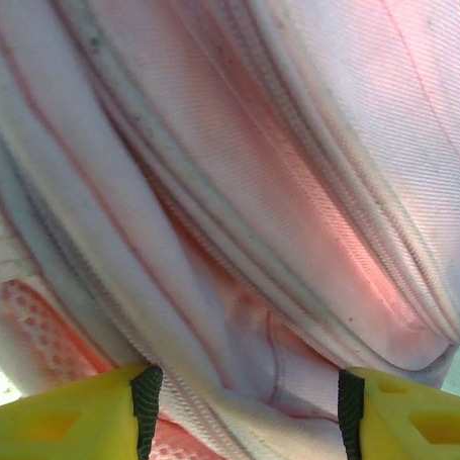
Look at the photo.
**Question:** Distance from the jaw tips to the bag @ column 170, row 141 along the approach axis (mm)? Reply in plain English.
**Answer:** In the pointing direction, the distance still to close between the jaws and the bag is 17 millimeters.

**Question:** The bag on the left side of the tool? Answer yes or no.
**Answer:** yes

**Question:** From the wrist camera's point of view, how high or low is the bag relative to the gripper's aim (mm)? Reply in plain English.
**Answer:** The gripper-frame vertical offset from the gripper line to the bag comes out to 54 millimeters up.

